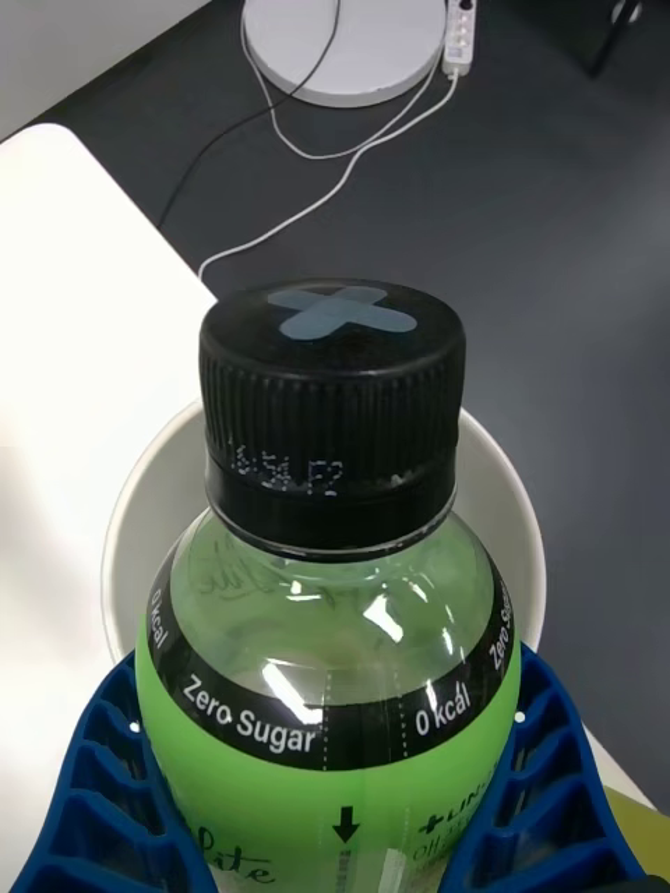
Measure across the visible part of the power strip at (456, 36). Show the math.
Physical size ≈ 7.9 cm
Opposite edges: (446, 36), (474, 38)
Size in pixels = √((474 - 446)² + (38 - 36)²) = 28 px
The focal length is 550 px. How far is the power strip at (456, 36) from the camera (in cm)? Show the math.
Depth = focal length · physical size / size in pixels = 550 · 7.9 / 28 = 155.2 cm
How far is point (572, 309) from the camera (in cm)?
132.5
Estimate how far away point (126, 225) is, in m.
0.57
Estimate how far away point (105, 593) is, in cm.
25.7
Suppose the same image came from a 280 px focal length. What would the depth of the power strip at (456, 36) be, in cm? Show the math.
Depth = focal length · physical size / size in pixels = 280 · 7.9 / 28 = 79.0 cm
